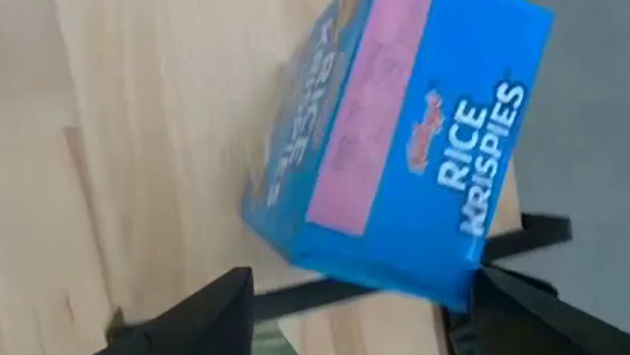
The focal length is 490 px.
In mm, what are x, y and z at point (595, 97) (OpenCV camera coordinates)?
(807, -228, 1411)

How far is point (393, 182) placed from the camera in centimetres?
10.5

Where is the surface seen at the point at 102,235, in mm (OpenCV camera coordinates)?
(-138, 38, 317)

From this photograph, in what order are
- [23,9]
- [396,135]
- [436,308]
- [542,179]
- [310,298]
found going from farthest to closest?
1. [542,179]
2. [436,308]
3. [23,9]
4. [310,298]
5. [396,135]

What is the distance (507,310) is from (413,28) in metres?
0.060

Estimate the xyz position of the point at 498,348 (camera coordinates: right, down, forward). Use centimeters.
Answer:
(3.4, 3.2, 9.0)

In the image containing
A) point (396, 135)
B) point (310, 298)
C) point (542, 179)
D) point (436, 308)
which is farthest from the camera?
point (542, 179)

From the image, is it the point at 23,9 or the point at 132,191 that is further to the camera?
the point at 23,9

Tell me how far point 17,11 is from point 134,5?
16.2 centimetres

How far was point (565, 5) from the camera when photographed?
1382mm

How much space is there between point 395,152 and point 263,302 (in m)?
0.108

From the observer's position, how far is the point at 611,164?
4.678 ft

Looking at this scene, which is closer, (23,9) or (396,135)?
(396,135)

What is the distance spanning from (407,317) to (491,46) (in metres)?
0.299

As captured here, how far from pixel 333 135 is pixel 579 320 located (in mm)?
57

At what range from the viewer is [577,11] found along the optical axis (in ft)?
4.572

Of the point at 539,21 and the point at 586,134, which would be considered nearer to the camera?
the point at 539,21

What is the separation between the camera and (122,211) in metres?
0.200

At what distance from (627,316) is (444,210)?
5.493 feet

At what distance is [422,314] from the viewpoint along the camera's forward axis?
0.375 metres

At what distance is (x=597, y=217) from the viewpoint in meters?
1.410

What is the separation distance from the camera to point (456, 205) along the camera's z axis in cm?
10.6

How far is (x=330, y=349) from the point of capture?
0.353 m
